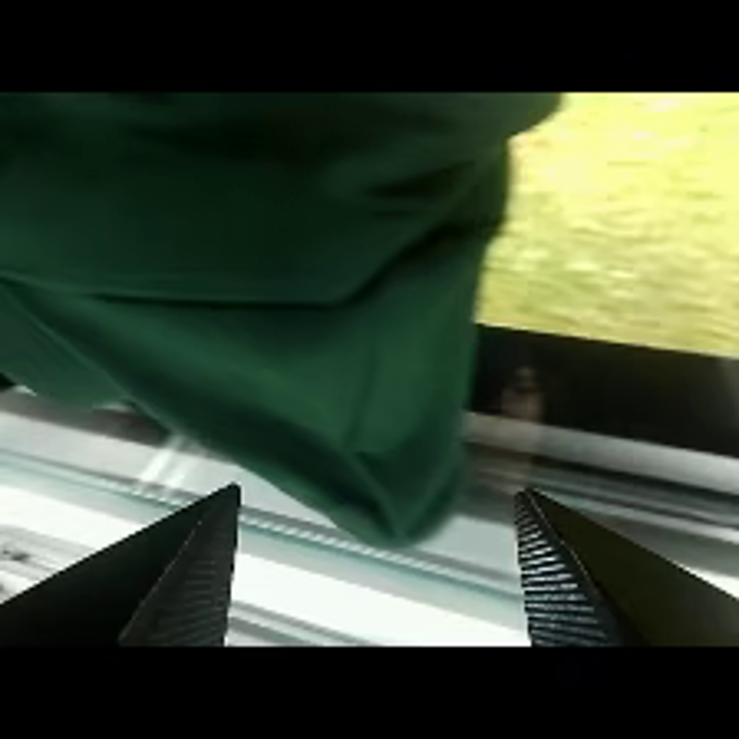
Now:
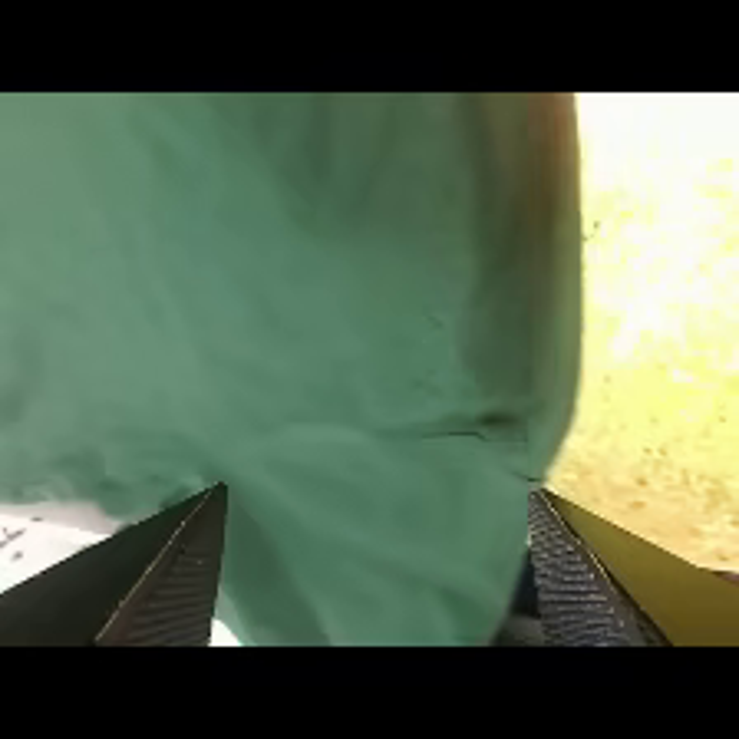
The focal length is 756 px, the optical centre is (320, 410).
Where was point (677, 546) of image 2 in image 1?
[686, 336]
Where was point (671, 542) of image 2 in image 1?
[679, 332]
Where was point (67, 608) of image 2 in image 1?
on the gripper
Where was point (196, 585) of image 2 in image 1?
on the gripper
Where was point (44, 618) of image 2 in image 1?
on the gripper
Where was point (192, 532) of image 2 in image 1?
on the gripper
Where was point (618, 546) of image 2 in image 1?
on the gripper
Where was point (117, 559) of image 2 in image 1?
on the gripper
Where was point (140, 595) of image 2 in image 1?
on the gripper
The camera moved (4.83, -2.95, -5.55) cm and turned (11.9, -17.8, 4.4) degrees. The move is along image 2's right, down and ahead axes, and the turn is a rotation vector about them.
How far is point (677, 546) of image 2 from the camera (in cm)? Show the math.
In image 1: (686, 336)
Lens distortion: small
Without the rotation = (686, 336) rotated by (-11.9, 17.8, -4.4) degrees = (1036, 451)
Shift in x = 1036 − 677 = 359 px
Pixels from centre = 1036 − 320 = 716 px
Depth = (focal length × move right − pixels from centre × move ahead) ÷ shift = (756 × 4.83 − 716 × (-5.55)) ÷ 359 = (3651.48 − (-3973.8)) ÷ 359 = 7625.28 ÷ 359 = 21.2 cm
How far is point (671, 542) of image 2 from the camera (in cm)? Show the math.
In image 1: (679, 332)
Lens distortion: small
Without the rotation = (679, 332) rotated by (-11.9, 17.8, -4.4) degrees = (1024, 447)
Shift in x = 1024 − 671 = 353 px
Pixels from centre = 1024 − 320 = 704 px
Depth = (focal length × move right − pixels from centre × move ahead) ÷ shift = (756 × 4.83 − 704 × (-5.55)) ÷ 353 = (3651.48 − (-3907.2)) ÷ 353 = 7558.68 ÷ 353 = 21.4 cm
